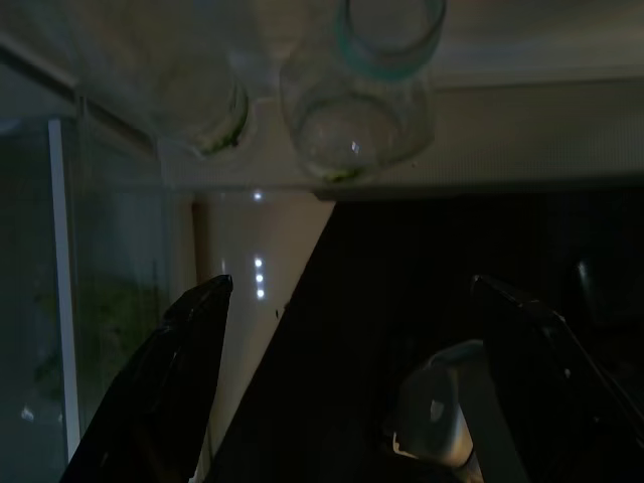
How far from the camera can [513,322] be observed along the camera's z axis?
87 millimetres

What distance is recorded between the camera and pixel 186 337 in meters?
0.077

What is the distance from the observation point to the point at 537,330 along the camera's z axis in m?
0.078

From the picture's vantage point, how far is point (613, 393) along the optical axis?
6.4 centimetres

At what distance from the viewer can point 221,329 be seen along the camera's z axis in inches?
4.00

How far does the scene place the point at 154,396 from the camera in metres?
0.066

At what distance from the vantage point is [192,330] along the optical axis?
0.080 m
